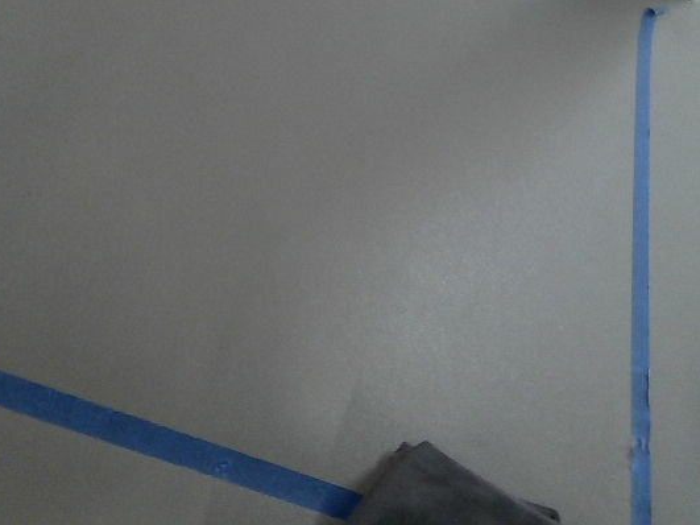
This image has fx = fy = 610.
Estimate how far from the lens the surface at (269, 60) is. Report lengths in centimetres. A rough figure will do. Number only.
28
distance from camera to the surface at (245, 178)? Report lengths in centimetres. A rough figure will do. Number only.
26
The surface at (23, 387) or the surface at (537, 304), which one's closer?
surface at (23, 387)
i need the depth for the surface at (342, 243)
Report lengths in centimetres. A rough figure will do. Number only.
26
Can you tell if the surface at (256, 23) is more than 60 cm away from the camera? (yes/no)
no
